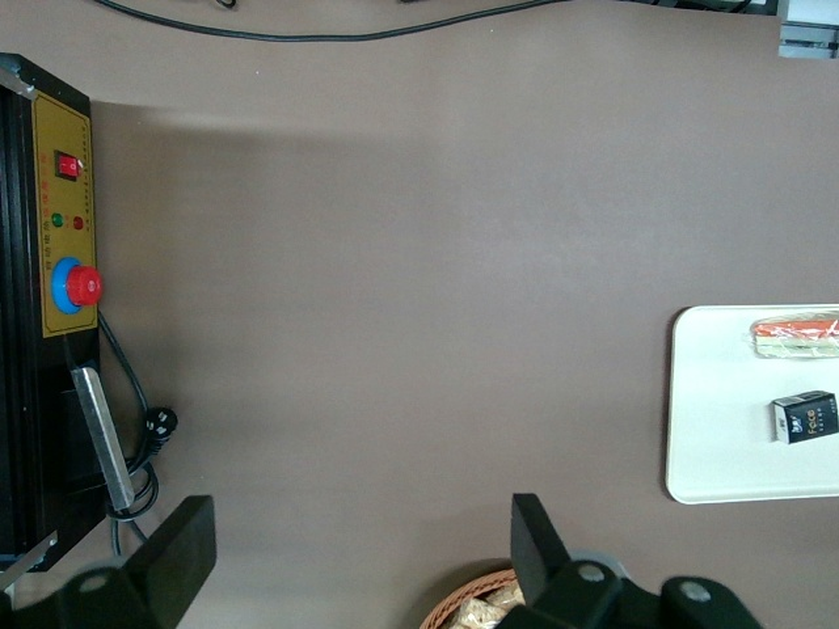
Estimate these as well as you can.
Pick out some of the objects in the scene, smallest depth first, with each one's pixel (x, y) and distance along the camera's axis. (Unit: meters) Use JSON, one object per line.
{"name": "black control box", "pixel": [50, 475], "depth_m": 0.460}
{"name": "wrapped snack", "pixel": [506, 598], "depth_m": 0.606}
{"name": "brown wicker basket", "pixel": [488, 583], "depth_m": 0.613}
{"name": "small black box", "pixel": [812, 414], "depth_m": 0.633}
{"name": "wrapped snack", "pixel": [813, 334], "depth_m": 0.635}
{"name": "white tray", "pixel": [722, 446], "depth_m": 0.658}

